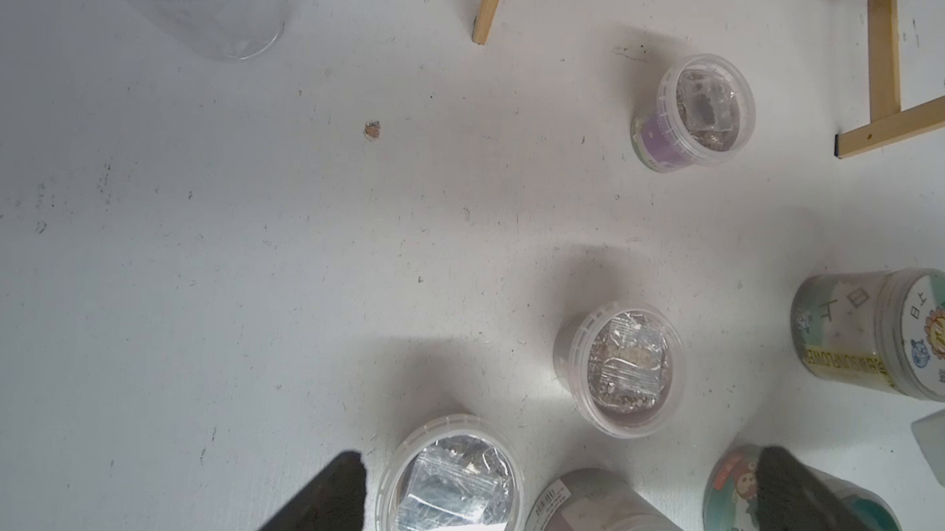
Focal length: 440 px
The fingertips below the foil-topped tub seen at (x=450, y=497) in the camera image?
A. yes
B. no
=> B.
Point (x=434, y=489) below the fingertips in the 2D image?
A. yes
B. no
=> A.
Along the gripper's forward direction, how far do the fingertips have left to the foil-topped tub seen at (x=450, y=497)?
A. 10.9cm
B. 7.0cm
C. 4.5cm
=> B.
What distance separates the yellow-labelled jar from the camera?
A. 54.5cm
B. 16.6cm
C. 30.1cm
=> C.
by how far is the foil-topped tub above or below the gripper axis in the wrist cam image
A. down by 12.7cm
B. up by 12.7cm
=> A.
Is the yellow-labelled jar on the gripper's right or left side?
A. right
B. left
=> A.
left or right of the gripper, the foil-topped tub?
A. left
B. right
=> A.
